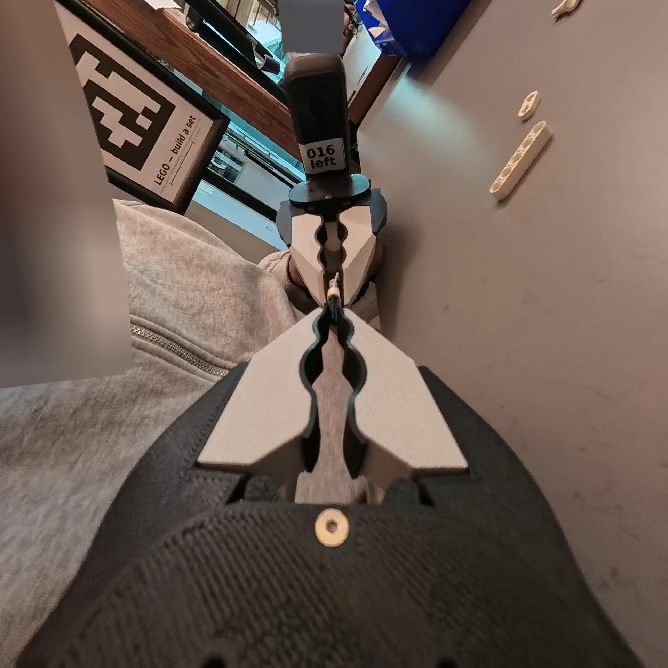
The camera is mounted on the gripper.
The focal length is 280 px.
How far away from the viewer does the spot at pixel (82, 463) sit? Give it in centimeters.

The spot at pixel (82, 463) has a depth from the camera of 13.7 cm.

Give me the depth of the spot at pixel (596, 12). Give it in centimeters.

The spot at pixel (596, 12) is at a depth of 15.5 cm.

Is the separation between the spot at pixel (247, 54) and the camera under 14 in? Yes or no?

No.

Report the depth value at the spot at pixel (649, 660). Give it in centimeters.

The spot at pixel (649, 660) lies at roughly 6.4 cm from the camera.

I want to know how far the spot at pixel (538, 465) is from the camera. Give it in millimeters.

The spot at pixel (538, 465) has a depth from the camera of 96 mm.

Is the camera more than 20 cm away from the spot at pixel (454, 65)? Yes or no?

Yes.

